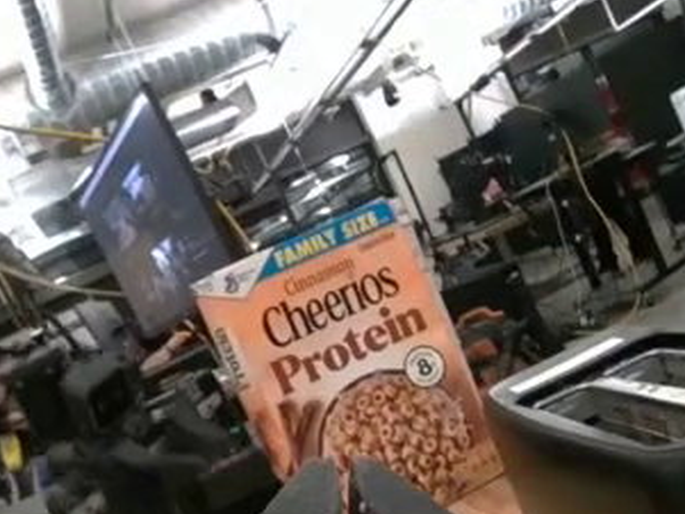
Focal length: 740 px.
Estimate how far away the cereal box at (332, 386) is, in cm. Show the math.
Actual size ≈ 22.6 cm
Edge pixels: (253, 421), (453, 334)
Size in the image = √((453 - 253)² + (421 - 334)²) = 218 px
Depth = focal length × actual size / size in the image = 740 × 22.6 / 218 = 76.7 cm
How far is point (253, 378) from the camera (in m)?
0.725
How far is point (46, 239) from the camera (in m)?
5.263
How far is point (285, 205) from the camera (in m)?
5.408
